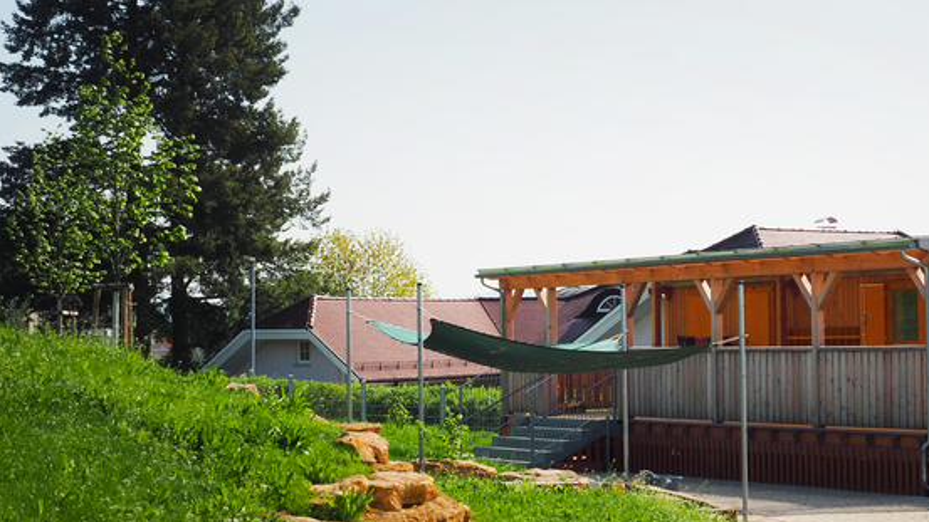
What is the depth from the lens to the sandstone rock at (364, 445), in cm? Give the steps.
Opposite edges: (338, 440), (388, 443)
True size across the line of sight ~ 41.8 cm
Size in pixels = sqrt((388 - 338)**2 + (443 - 440)**2) = 50 px
Focal length ~ 1120 px
Distance = focal length * true size / size in pixels = 1120 * 41.8 / 50 = 936.3 cm
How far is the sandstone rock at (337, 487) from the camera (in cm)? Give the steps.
Opposite edges: (314, 494), (370, 482)
True size across the line of sight ~ 37.9 cm
Size in pixels = sqrt((370 - 314)**2 + (494 - 482)**2) = 57 px
Distance = focal length * true size / size in pixels = 1120 * 37.9 / 57 = 744.7 cm
